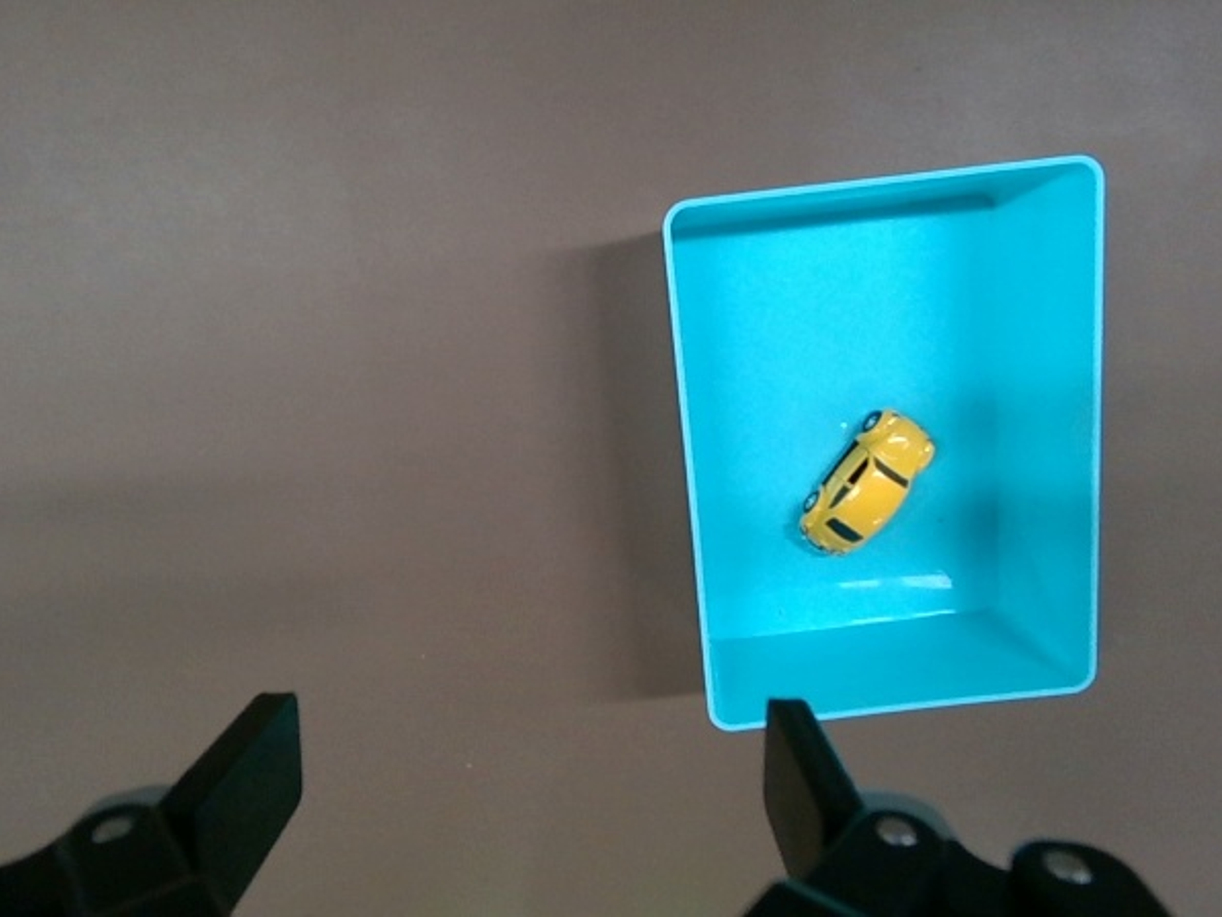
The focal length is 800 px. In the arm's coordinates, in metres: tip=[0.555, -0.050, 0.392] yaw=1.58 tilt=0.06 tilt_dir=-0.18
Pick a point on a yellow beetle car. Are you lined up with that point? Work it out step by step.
Yellow beetle car: at (864, 491)
Where the gripper would land: (578, 415)
Gap right in the picture: about 0.195 m
Gap up in the picture: about -0.049 m
Picture right, in the arm's axes = (cos(yaw), sin(yaw)) = (cos(1.58), sin(1.58)) = (-0.009, 1.000)
Picture up, in the arm's axes = (-sin(yaw), cos(yaw)) = (-1.000, -0.009)
Move = gap right * picture right + gap up * picture up = 0.195 * (-0.009, 1.000) + (-0.049) * (-1.000, -0.009) = (0.047, 0.195) m
New position = tip + move = (0.555, -0.050) + (0.047, 0.195) = (0.602, 0.145) m
Distance to move = sqrt(0.047^2 + 0.195^2) = 0.201 m
Lined up (within 0.02 m)? 0.201 >= 0.02, so no
